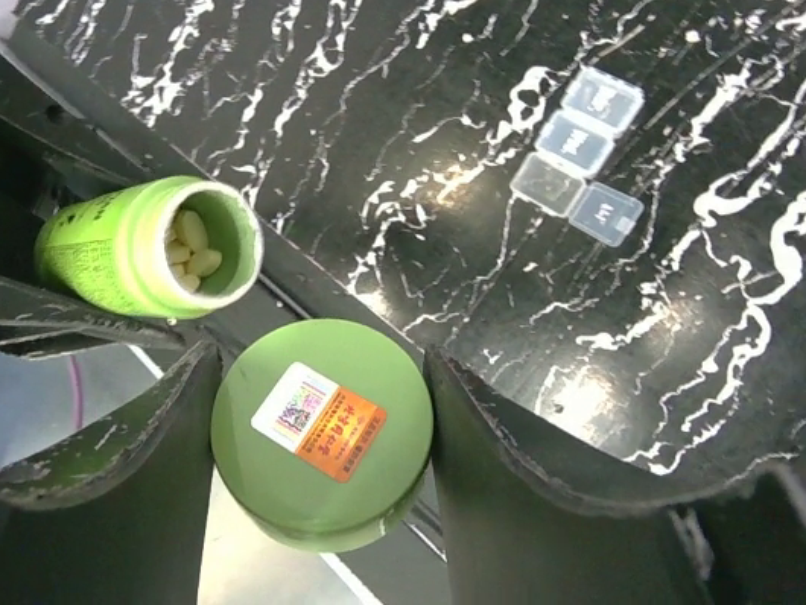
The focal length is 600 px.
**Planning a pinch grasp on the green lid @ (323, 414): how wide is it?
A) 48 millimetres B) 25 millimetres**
A

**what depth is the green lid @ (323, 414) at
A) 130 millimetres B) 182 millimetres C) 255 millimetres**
A

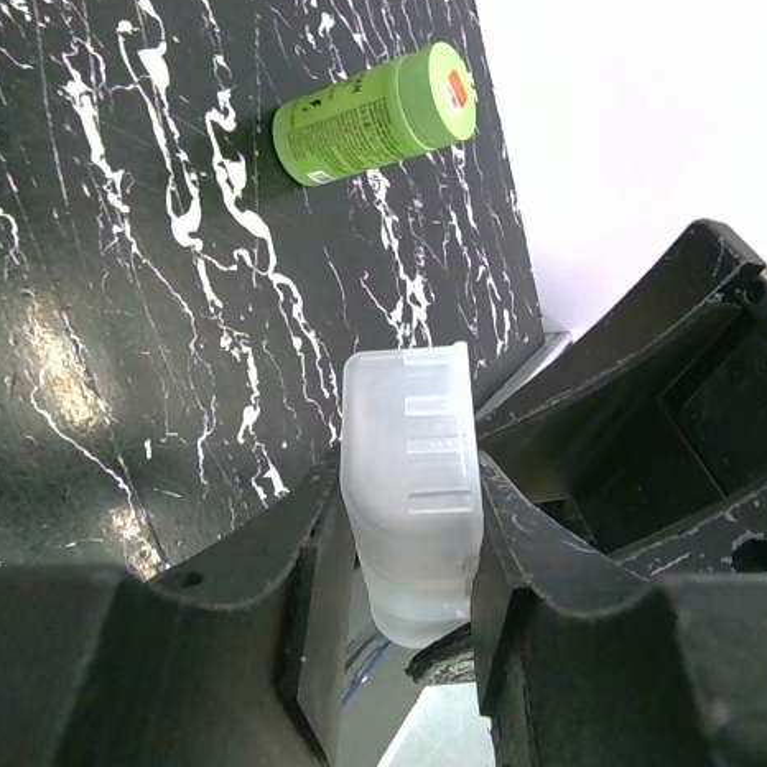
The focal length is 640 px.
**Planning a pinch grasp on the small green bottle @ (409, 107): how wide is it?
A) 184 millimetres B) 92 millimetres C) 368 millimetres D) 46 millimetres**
D

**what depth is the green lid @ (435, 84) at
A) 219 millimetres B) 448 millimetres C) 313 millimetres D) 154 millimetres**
C

